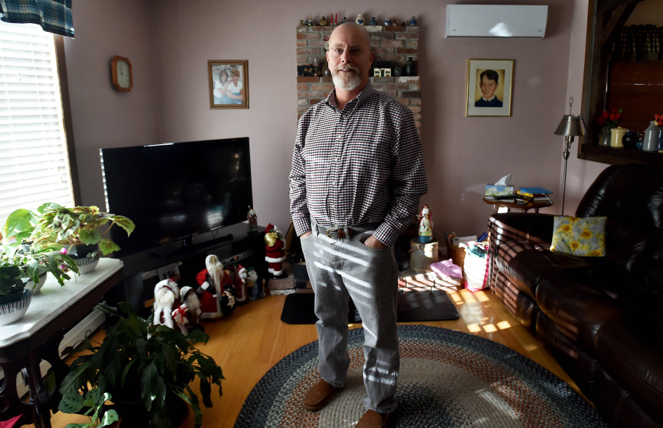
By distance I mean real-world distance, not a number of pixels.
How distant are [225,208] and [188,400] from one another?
6.04 feet

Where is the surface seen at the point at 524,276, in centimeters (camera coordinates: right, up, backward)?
(110, -35, -250)

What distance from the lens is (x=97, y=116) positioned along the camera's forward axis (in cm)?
290

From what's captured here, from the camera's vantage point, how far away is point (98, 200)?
2.88m

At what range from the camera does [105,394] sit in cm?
150

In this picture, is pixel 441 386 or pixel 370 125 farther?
pixel 441 386

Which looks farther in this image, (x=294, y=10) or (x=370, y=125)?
(x=294, y=10)

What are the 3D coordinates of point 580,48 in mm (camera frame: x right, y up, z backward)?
(2092, 1389, -3657)

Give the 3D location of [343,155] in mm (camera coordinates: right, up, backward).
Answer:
(44, 214, -1622)

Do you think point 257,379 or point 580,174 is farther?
point 580,174

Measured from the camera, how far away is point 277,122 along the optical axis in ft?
12.6

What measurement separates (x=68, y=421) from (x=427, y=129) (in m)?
3.23

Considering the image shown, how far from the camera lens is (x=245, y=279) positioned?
10.2 feet

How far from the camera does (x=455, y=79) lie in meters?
3.81

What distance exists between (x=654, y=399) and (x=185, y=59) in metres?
3.79

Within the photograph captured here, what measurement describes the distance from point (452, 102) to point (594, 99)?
1.13 m

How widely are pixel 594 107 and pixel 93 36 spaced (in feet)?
12.3

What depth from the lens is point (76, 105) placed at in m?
2.68

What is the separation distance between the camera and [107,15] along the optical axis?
9.93 ft

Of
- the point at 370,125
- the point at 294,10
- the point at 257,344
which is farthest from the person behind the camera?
the point at 294,10

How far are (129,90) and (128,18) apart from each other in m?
0.54

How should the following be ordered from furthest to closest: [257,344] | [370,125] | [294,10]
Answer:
[294,10], [257,344], [370,125]

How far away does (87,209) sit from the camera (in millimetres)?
1875
